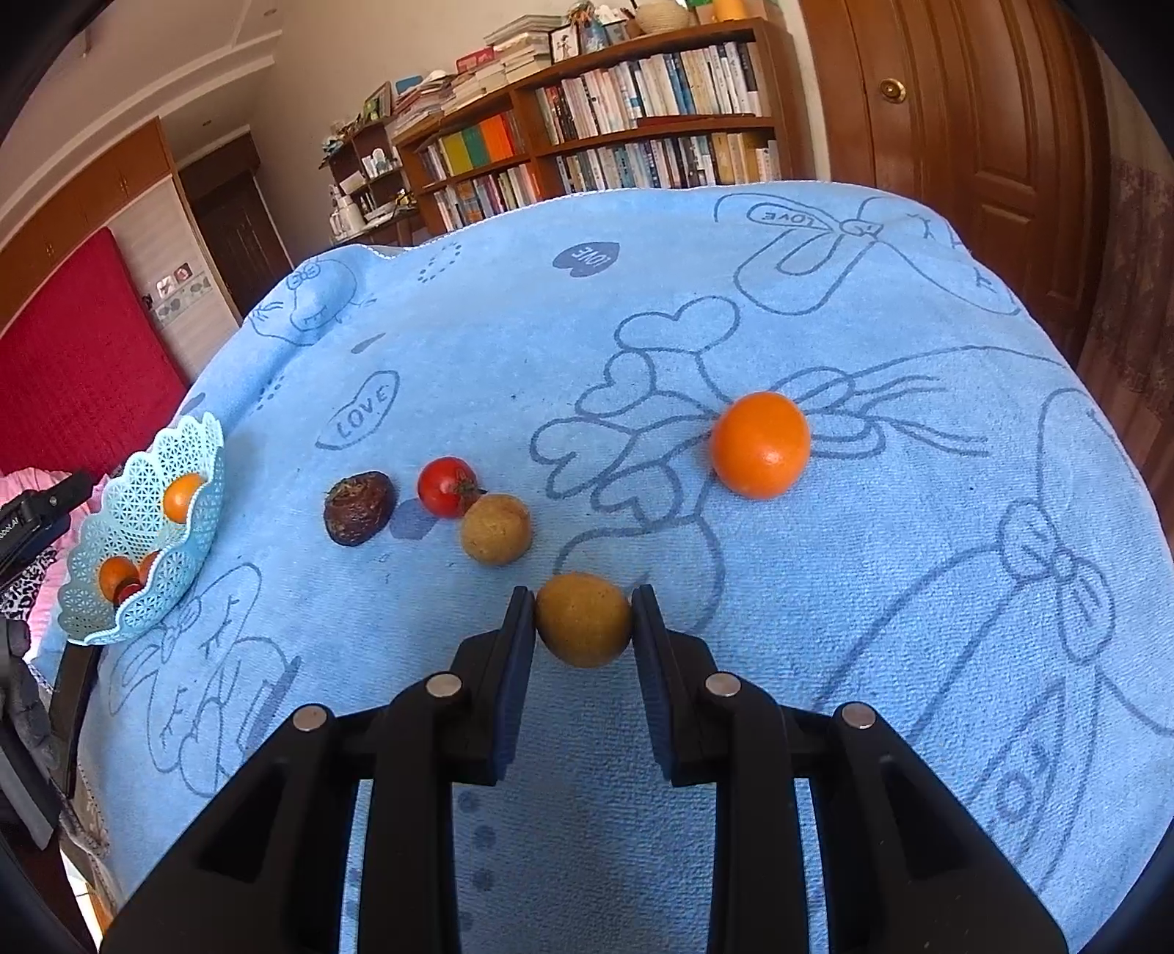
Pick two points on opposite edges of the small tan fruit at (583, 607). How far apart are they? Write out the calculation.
Real span: about 2.6 cm
Edge pixels: (583, 573), (583, 667)
Span in the image = 667 - 573 = 94 px
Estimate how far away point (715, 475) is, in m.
0.17
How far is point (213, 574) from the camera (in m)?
0.21
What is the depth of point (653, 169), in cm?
105.3
